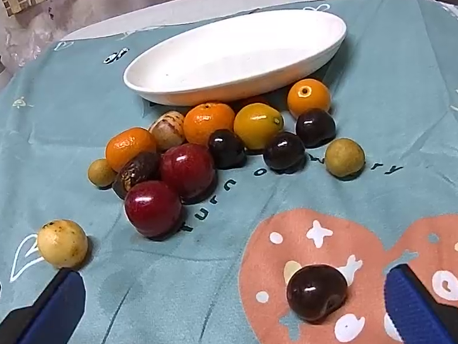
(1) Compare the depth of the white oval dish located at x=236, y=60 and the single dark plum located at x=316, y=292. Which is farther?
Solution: the white oval dish
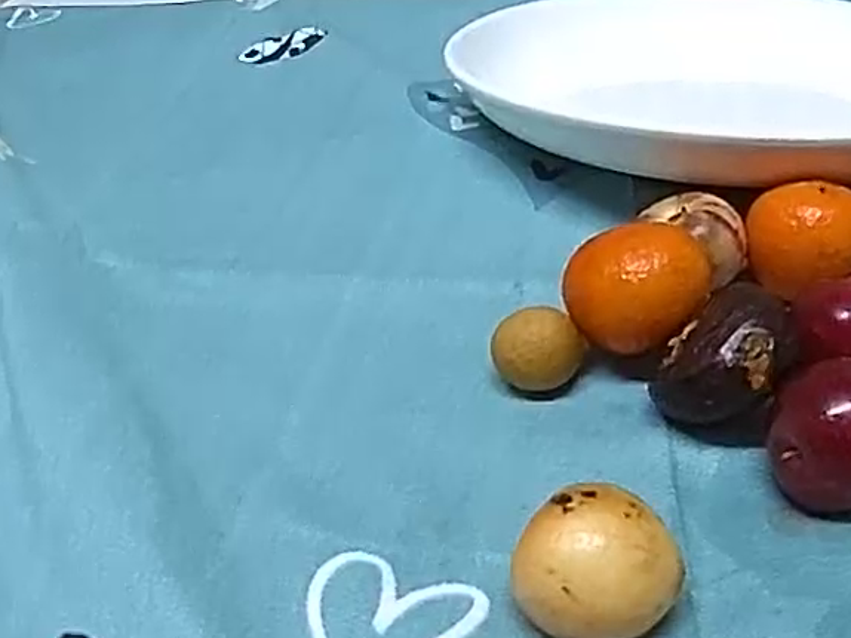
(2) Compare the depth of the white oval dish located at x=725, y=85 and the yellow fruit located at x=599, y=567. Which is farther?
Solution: the white oval dish
